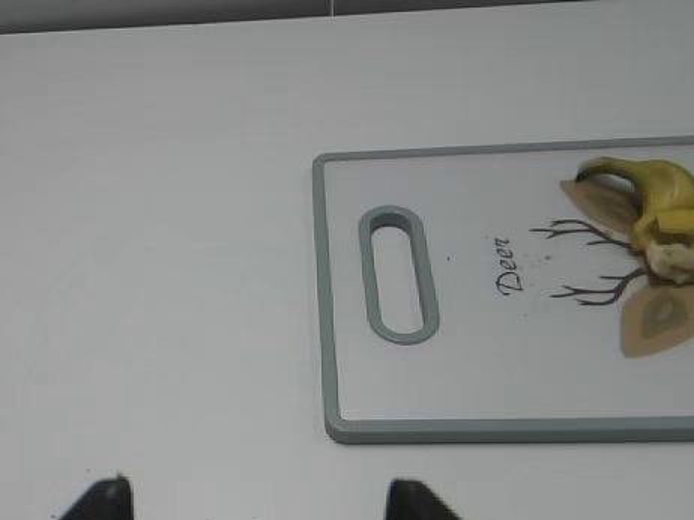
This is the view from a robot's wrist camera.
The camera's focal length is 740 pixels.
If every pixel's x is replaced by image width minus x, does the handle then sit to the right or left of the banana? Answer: right
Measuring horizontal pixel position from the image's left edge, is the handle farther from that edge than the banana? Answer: no
